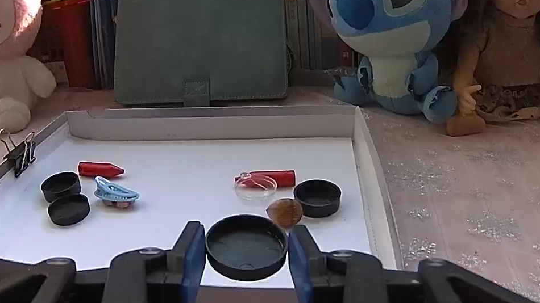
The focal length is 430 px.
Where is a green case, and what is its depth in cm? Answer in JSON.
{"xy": [201, 42], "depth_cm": 50.2}
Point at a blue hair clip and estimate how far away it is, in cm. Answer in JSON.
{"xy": [117, 194], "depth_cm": 30.7}
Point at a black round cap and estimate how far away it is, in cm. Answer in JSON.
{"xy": [246, 247], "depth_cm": 15.1}
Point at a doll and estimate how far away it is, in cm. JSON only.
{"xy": [507, 37], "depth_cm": 39.4}
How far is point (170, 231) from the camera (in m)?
0.283
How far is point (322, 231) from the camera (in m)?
0.273
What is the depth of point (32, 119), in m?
0.501
